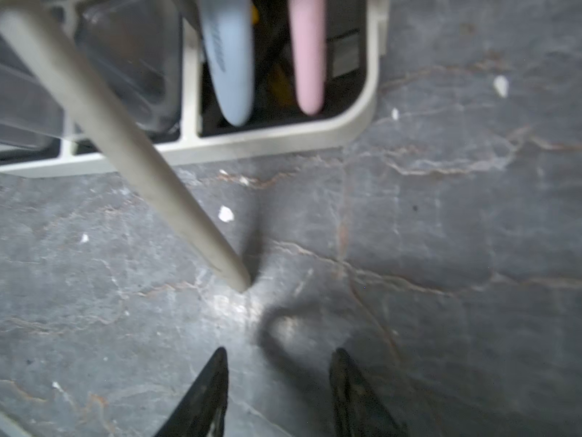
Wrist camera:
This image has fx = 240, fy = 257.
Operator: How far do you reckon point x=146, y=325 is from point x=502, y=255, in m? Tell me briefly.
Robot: The distance of point x=146, y=325 from point x=502, y=255 is about 0.159m.
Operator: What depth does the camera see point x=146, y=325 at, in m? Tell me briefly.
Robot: The depth at point x=146, y=325 is 0.128m.
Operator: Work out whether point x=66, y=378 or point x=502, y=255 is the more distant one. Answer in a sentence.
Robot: Between point x=502, y=255 and point x=66, y=378, the one that lies farther from the camera is point x=66, y=378.
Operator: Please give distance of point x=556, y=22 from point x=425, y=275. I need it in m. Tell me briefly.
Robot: Point x=556, y=22 and point x=425, y=275 sit about 0.083m from each other.
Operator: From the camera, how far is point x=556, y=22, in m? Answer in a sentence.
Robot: Relative to the camera, point x=556, y=22 sits at a depth of 0.079m.
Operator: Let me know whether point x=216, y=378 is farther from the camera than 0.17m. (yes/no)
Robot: No
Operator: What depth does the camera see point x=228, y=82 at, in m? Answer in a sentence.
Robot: Seen from the camera, point x=228, y=82 lies at a depth of 0.079m.
